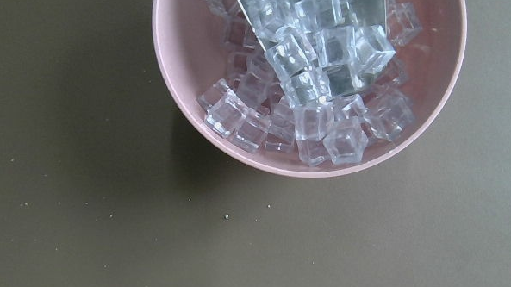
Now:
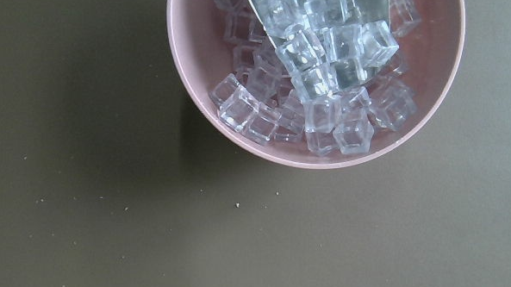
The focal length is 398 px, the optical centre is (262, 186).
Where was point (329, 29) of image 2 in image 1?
[321, 32]
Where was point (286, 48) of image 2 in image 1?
[277, 52]
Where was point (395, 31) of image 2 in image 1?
[395, 39]
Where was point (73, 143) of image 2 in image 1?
[62, 147]
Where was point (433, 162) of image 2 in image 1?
[435, 179]
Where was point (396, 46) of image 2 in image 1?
[392, 52]
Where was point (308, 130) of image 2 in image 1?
[298, 138]
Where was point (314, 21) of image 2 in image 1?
[306, 23]
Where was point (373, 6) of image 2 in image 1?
[370, 11]
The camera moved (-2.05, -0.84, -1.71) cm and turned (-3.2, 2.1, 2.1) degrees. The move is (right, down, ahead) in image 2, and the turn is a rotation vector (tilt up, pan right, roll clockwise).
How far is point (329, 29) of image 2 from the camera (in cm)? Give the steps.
In image 1: (321, 32)
Lens distortion: small
Corrected for the turn = (321, 32) rotated by (3.2, -2.1, -2.1) degrees = (301, 5)
Shift in x = 301 − 329 = -28 px
Pixels from centre = 301 − 262 = 39 px
Depth = (focal length × move right − pixels from centre × move ahead) / shift = (398 × (-2.05) − 39 × (-1.71)) / (-28) = (-815.9 − (-66.69)) / (-28) = -749.21 / (-28) = 26.8 cm
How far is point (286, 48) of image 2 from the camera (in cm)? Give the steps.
In image 1: (277, 52)
Lens distortion: small
Corrected for the turn = (277, 52) rotated by (3.2, -2.1, -2.1) degrees = (257, 27)
Shift in x = 257 − 286 = -29 px
Pixels from centre = 257 − 262 = -5 px
Depth = (focal length × move right − pixels from centre × move ahead) / shift = (398 × (-2.05) − (-5) × (-1.71)) / (-29) = (-815.9 − 8.55) / (-29) = -824.45 / (-29) = 28.4 cm
